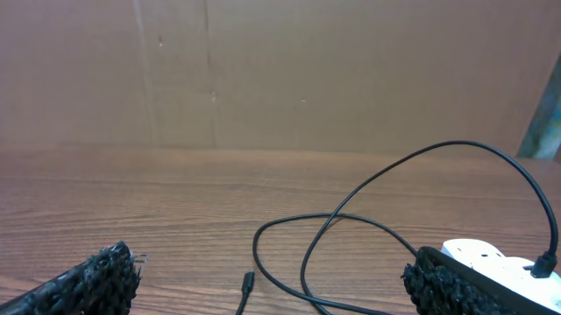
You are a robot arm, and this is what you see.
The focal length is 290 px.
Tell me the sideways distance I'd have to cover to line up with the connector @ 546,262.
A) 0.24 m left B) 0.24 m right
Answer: B) 0.24 m right
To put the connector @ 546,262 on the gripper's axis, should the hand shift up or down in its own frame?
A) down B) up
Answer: A) down
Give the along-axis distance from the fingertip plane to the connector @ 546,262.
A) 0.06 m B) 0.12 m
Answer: B) 0.12 m
